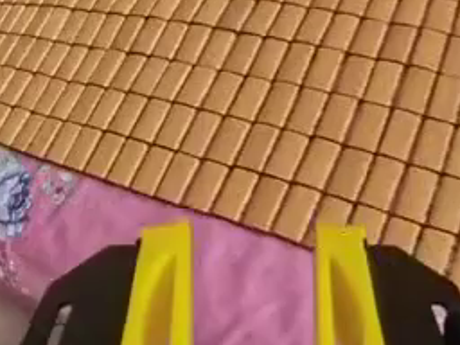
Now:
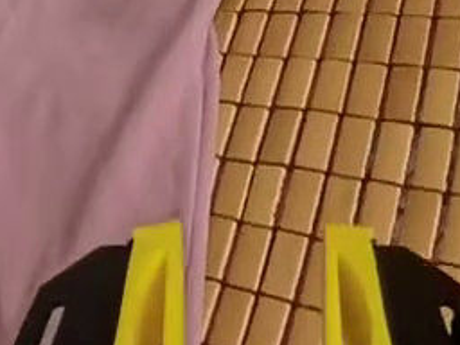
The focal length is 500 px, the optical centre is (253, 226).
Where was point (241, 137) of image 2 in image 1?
[365, 41]
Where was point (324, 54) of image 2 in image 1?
out of view
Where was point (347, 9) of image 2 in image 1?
out of view
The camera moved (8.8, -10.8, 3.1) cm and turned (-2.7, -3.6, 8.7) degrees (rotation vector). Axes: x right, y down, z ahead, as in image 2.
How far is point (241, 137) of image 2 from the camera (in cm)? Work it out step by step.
In image 1: (365, 41)
Lens distortion: too large to triangulate
Estimated depth ~ 30.2 cm
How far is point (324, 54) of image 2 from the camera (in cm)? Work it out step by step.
In image 1: out of view, so can't triangulate
Estimated depth ~ 29.7 cm
